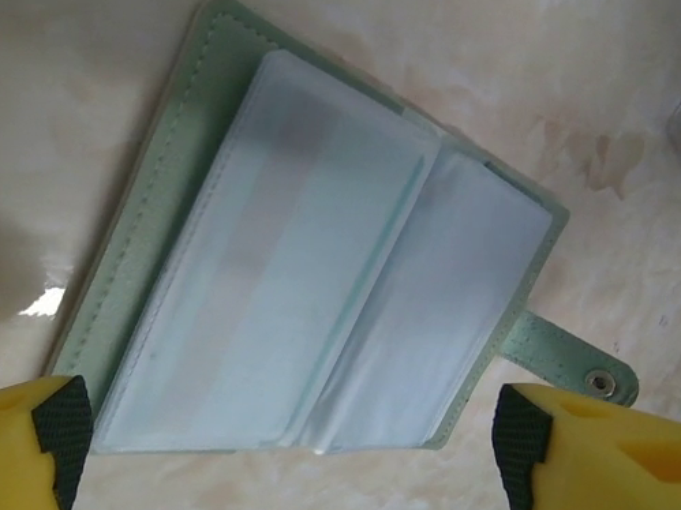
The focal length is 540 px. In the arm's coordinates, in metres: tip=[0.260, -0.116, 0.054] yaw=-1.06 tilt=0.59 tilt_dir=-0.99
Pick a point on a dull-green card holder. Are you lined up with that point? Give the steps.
Dull-green card holder: pixel (229, 38)
Spot straight below the gripper: (199, 302)
Gap right in the picture ≈ 0.012 m
Gap up in the picture ≈ 0.058 m
Picture right, in the arm's axes = (cos(yaw), sin(yaw)) = (cos(-1.06), sin(-1.06)) = (0.489, -0.872)
Picture up, in the arm's axes = (-sin(yaw), cos(yaw)) = (0.872, 0.489)
Move = gap right × picture right + gap up × picture up = 0.012 × (0.489, -0.872) + 0.058 × (0.872, 0.489) = (0.056, 0.018) m
Goal = tip + move = (0.260, -0.116) + (0.056, 0.018) = (0.316, -0.098) m
Length of the move = √(0.056² + 0.018²) = 0.059 m
Lined up (within 0.02 m)? 0.059 ≥ 0.02, so no
